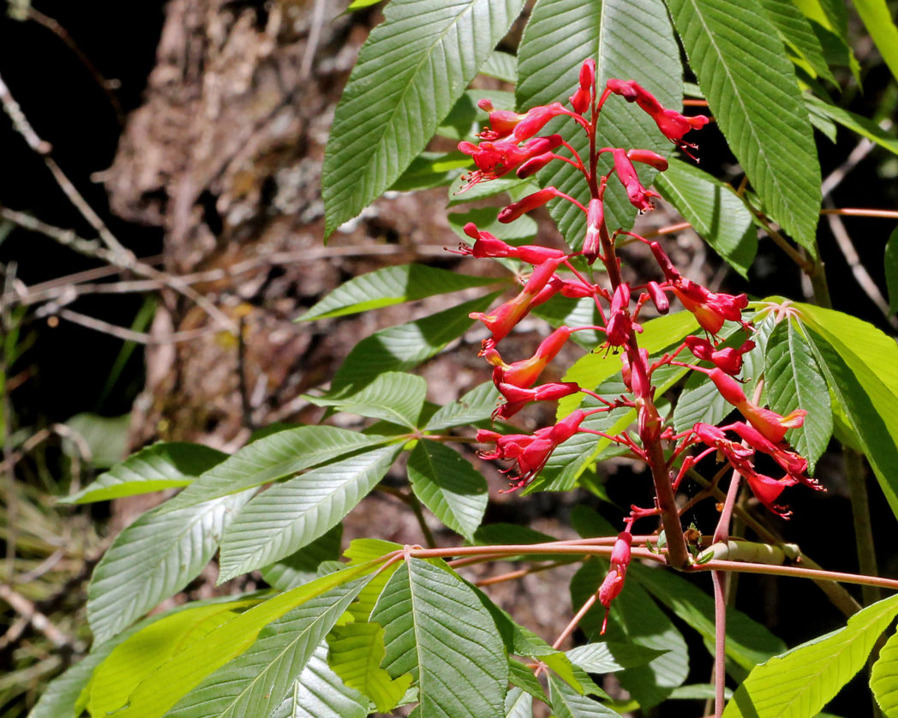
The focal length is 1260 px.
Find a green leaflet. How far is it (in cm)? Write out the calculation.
Location: (273, 460)
Edge pixels: (160, 509), (388, 437)
Size in the image = √((388 − 160)² + (509 − 437)²) = 239 px
Physical size ≈ 7.9 cm
Distance = focal length × physical size ÷ size in the image = 1260 × 7.9 ÷ 239 = 41.6 cm
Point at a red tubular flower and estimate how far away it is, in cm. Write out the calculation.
Location: (529, 447)
Edge pixels: (481, 457), (585, 416)
Size in the image = √((585 − 481)² + (457 − 416)²) = 112 px
Physical size ≈ 3.1 cm
Distance = focal length × physical size ÷ size in the image = 1260 × 3.1 ÷ 112 = 34.9 cm
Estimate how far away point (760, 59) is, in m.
0.349
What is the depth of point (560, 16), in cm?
35.4
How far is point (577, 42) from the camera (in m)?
0.353
